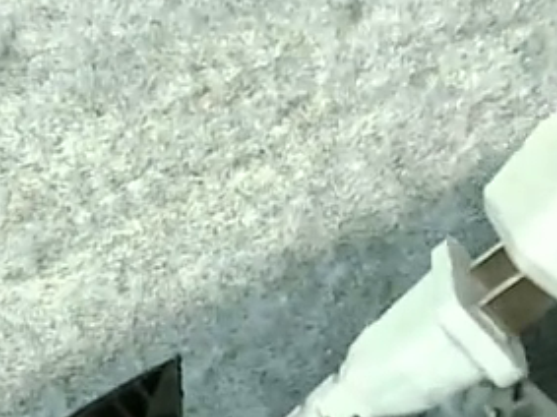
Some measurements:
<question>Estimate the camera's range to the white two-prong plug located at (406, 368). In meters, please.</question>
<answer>0.124 meters</answer>
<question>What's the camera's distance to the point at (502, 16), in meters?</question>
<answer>0.151 meters</answer>
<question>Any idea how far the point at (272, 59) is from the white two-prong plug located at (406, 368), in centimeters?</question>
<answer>5.8 centimeters</answer>
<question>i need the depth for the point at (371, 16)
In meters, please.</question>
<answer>0.150 meters</answer>
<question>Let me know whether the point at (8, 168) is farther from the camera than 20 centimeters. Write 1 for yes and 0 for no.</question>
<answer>0</answer>
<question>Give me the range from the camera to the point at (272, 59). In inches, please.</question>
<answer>6.0 inches</answer>
